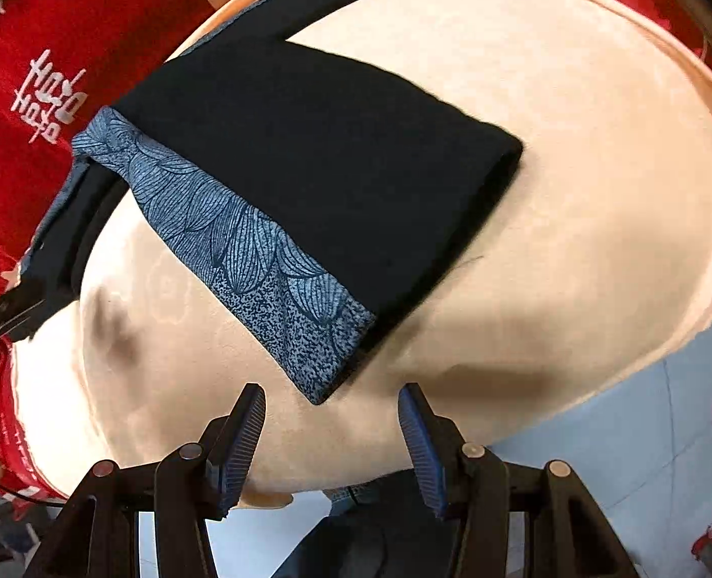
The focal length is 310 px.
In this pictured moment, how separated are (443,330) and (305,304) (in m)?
0.057

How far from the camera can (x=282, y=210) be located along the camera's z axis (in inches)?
5.30

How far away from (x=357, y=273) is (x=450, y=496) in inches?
3.33

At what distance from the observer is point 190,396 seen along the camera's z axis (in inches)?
6.38

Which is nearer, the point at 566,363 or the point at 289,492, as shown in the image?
the point at 566,363

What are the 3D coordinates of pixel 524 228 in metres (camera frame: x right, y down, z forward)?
(0.071, -0.026, 0.115)

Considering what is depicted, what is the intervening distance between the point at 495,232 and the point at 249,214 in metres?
0.111

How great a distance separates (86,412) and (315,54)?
0.412 m

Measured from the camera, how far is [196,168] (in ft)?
0.514

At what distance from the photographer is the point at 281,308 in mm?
132

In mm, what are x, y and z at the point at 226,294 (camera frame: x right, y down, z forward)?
(-63, 2, 144)

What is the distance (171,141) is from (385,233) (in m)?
0.164

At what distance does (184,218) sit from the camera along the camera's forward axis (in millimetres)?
156

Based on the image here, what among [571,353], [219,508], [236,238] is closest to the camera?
[219,508]

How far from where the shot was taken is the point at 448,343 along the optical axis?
12.1 cm

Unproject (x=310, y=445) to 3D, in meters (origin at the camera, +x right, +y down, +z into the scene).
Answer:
(-0.022, 0.077, 0.140)

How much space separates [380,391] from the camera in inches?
5.08

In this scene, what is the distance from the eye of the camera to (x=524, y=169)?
11.7 centimetres

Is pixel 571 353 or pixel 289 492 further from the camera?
pixel 289 492

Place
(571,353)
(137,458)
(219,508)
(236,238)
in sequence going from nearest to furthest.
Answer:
(219,508) → (571,353) → (236,238) → (137,458)

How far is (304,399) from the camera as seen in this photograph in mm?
139

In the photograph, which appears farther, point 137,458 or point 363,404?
point 137,458

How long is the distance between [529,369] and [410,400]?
2.19 inches
